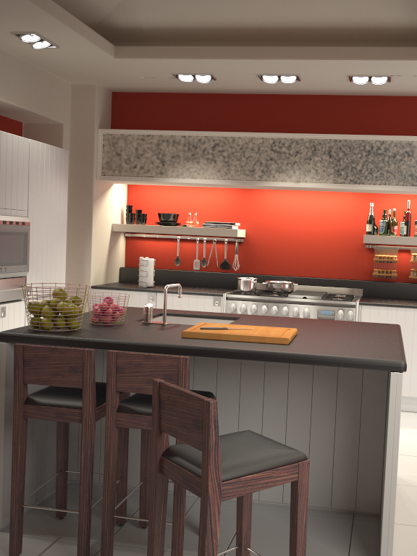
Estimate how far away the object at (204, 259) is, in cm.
702.2
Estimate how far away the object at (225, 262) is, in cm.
700.7
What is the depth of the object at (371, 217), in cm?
650.9
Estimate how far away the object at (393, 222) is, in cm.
656.1
